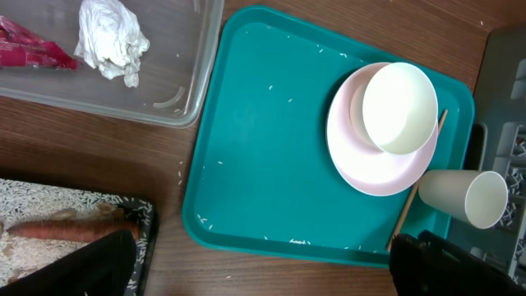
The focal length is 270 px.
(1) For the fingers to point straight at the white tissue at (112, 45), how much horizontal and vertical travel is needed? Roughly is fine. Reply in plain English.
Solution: The lateral and vertical move bringing the gripper in line with the white tissue at (112, 45) is 0.15 m left and 0.05 m up.
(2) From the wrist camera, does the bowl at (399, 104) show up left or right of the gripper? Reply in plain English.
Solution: To grasp the bowl at (399, 104), the jaws have to slide right.
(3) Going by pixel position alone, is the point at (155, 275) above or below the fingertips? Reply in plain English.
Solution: The point at (155, 275) appears below the fingertips in the photo.
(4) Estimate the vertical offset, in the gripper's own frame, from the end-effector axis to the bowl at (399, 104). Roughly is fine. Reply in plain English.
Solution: The TCP, moving up or down in the gripper frame to center on the bowl at (399, 104), needs to go 0.04 m down.
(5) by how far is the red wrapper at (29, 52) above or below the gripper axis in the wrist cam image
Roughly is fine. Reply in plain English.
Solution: Aligning the fingers with the red wrapper at (29, 52), as seen in the wrist camera, takes a vertical move of 0.04 m up.
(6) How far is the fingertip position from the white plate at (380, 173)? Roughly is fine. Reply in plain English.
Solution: Measured at the fingertips, my distance to the white plate at (380, 173) is 0.34 m.
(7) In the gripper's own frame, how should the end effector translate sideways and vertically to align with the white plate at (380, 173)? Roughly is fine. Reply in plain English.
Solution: To line the gripper up with the white plate at (380, 173) in its own frame, it should move 0.17 m right and 0.13 m down.
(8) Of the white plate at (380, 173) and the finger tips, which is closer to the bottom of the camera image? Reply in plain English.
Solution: The finger tips are closer to the bottom edge than the white plate at (380, 173).
